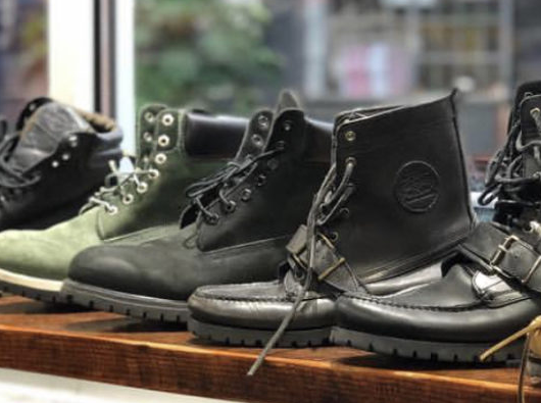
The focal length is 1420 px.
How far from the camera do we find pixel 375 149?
4.72 ft

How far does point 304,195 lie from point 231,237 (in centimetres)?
10

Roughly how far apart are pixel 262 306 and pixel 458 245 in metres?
0.21

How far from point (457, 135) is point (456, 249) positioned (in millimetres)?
143

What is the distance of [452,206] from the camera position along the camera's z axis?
58.2 inches

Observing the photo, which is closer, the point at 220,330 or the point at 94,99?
the point at 220,330

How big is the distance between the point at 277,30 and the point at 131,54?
10.9 ft

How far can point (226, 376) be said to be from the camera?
4.62ft

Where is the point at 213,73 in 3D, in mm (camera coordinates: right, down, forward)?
(-204, -459, 5098)

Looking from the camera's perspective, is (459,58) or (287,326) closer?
(287,326)

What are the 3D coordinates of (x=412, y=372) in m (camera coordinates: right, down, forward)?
(0.13, 0.16, 1.29)

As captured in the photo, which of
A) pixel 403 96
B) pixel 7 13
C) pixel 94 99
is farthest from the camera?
pixel 403 96

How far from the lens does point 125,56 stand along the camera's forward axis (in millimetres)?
2674

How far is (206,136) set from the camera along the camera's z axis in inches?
69.0

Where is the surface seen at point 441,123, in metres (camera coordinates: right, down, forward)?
(0.18, -0.08, 1.48)

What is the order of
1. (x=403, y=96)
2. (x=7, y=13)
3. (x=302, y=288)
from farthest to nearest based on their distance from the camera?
1. (x=403, y=96)
2. (x=7, y=13)
3. (x=302, y=288)

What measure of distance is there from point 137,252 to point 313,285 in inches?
9.6

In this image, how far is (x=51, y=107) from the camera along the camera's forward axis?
192cm

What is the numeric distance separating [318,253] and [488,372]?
0.23m

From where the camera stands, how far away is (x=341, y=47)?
593 cm

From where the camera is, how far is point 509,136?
1.41m

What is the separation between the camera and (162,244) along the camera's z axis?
1.60 m

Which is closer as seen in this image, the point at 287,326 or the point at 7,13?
the point at 287,326
